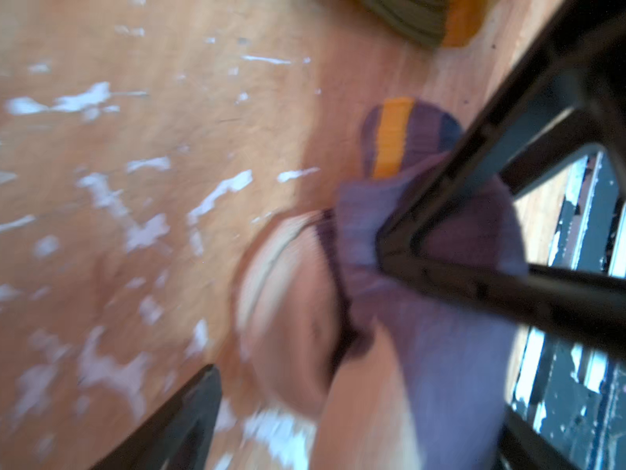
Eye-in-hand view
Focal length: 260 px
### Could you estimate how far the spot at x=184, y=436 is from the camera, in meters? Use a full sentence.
Measured from the camera, the spot at x=184, y=436 is 0.081 meters away.

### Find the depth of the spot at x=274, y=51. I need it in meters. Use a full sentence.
The distance from the camera to the spot at x=274, y=51 is 0.121 meters.

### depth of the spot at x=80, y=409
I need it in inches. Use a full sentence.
The z-distance from the camera to the spot at x=80, y=409 is 4.4 inches.

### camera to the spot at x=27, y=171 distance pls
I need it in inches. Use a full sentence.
The range from the camera to the spot at x=27, y=171 is 4.3 inches.

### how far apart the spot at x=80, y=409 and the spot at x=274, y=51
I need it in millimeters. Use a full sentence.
The actual distance between the spot at x=80, y=409 and the spot at x=274, y=51 is close to 159 millimeters.

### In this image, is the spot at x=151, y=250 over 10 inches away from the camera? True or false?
false

